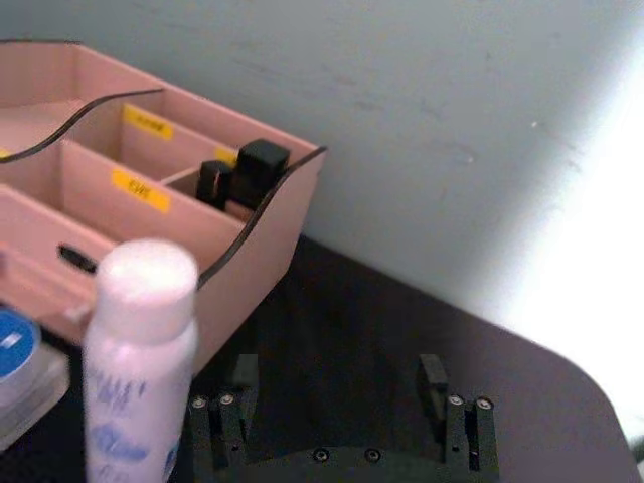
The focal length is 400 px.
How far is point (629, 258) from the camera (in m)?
0.387
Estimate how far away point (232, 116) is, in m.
0.355
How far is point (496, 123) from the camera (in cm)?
37.5
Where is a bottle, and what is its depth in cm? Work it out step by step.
Position in the image: (136, 373)
Edges: (83, 360), (193, 360)
Apparent span = 193 - 83 = 110 px
Real span ≈ 4.2 cm
Distance = focal length · real span / apparent span = 400 · 4.2 / 110 = 15.3 cm
